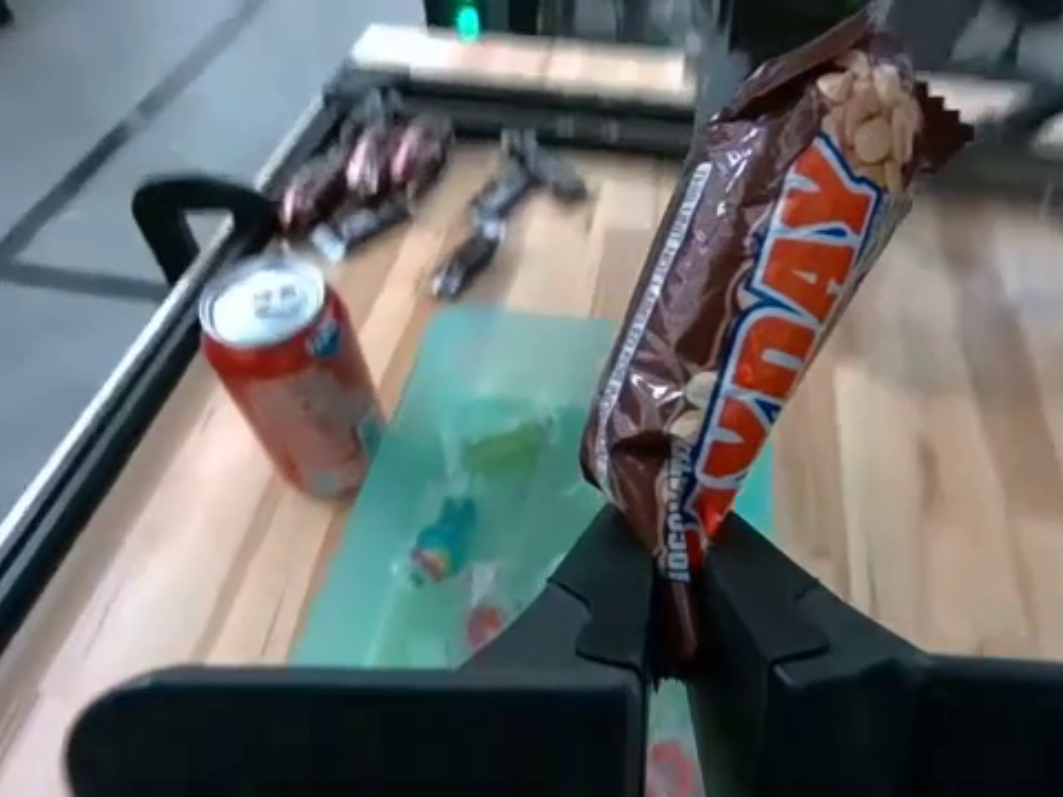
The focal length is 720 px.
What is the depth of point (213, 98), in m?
2.292
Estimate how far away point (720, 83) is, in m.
0.620
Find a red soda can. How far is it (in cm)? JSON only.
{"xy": [295, 379], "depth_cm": 32.1}
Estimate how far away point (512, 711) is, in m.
0.035
